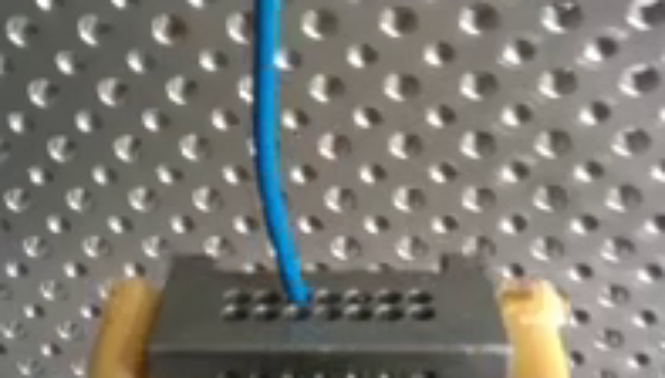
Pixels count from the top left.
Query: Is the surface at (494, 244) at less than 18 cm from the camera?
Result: No.
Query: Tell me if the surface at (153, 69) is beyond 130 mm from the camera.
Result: Yes.
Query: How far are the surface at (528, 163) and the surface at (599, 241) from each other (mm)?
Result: 36 mm.
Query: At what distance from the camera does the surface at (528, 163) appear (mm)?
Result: 281 mm.
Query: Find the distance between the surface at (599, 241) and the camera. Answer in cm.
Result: 29.7 cm.
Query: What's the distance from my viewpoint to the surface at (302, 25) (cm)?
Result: 25.9 cm.
